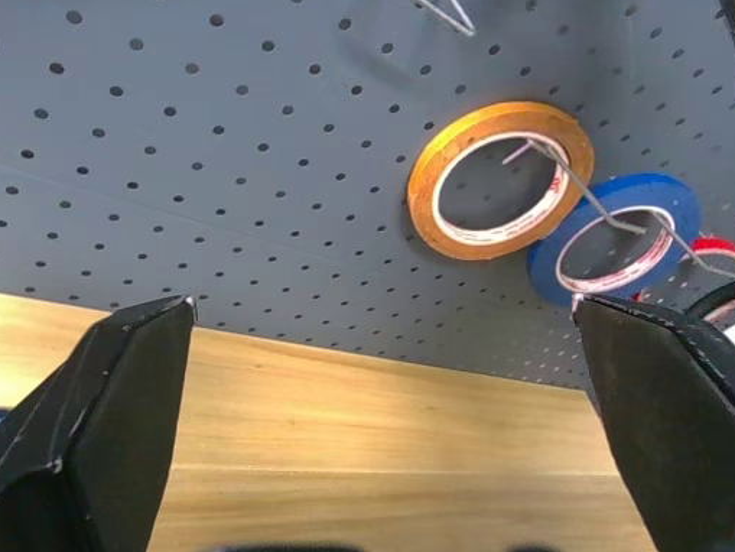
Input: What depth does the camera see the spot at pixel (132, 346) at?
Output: approx. 7.7 cm
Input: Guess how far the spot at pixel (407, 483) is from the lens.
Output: approx. 40.4 cm
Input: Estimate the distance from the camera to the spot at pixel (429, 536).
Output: approx. 38.6 cm
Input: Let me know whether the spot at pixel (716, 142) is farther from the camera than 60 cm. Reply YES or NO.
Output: NO
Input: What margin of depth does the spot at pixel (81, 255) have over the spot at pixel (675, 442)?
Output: approx. 23.0 cm
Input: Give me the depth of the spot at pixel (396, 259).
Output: approx. 36.8 cm
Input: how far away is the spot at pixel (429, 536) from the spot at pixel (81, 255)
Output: approx. 28.4 cm
